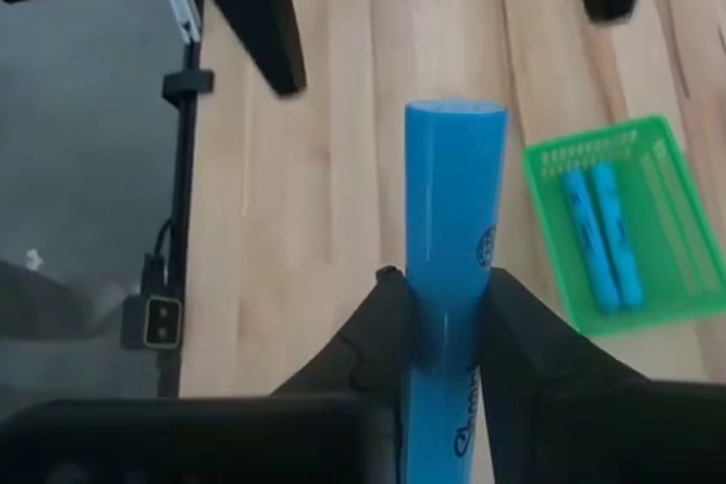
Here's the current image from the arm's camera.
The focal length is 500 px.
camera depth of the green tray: 0.412 m.
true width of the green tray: 0.116 m.
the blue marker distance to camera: 0.085 m.
